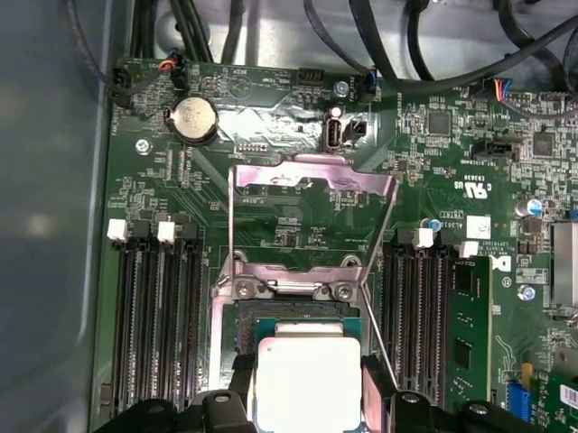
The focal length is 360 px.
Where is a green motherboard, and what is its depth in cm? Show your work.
Position in the image: (466, 160)
Endpoints: (103, 246), (550, 246)
Size in pixels = 550 − 103 = 447 px
Real size ≈ 22.3 cm
Distance from the camera = focal length × real size ÷ size in pixels = 360 × 22.3 ÷ 447 = 18.0 cm
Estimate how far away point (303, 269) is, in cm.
17.4
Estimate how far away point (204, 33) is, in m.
0.186
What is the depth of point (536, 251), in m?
0.183
